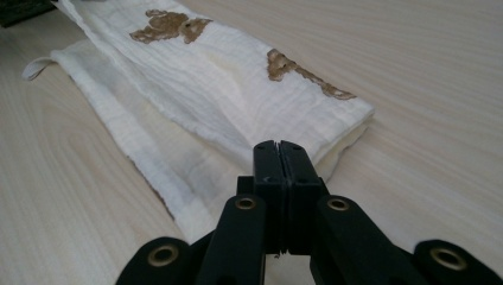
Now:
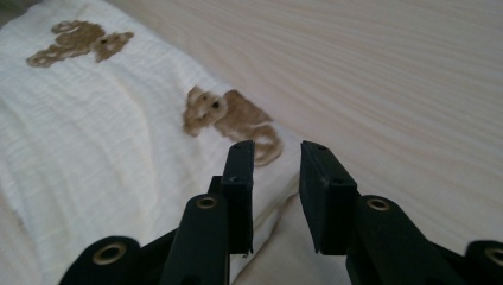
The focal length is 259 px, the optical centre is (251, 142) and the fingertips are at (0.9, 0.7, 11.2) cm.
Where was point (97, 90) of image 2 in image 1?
[193, 63]
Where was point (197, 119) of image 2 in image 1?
[279, 69]
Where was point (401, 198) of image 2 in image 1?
[434, 160]
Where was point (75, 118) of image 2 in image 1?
[180, 80]
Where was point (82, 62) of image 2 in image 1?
[174, 43]
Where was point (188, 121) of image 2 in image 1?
[271, 72]
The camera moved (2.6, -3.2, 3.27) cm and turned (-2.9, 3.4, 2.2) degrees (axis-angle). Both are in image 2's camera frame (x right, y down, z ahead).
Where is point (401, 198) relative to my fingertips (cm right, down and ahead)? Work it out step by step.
Match in image 1: (434, 160)
Lens distortion: small
With the camera's turn undone = (434, 160) rotated by (2.9, -3.4, -2.2) degrees = (412, 140)
Parallax in y = 140 - 198 = -58 px
Pixels from centre = 140 - 142 = -2 px
Depth = (focal length * move down - pixels from centre * move ahead) / parallax = (259 * (-3.2) - (-2) * 3.27) / (-58) = (-828.8 - (-6.54)) / (-58) = -822.26 / (-58) = 14.2 cm
Right of the camera = (x - centre x) * depth / focal length = (401 - 251) * 14.2 / 259 = 8.2 cm
Down from the camera = (y - centre y) * depth / focal length = (198 - 142) * 14.2 / 259 = 3.1 cm
From the fingertips = (right, down, depth) - fingertips = (8.2, 3.1, 14.2) - (0.9, 0.7, 11.2) = (7.3, 2.4, 3.0) cm
Between the fingers? no
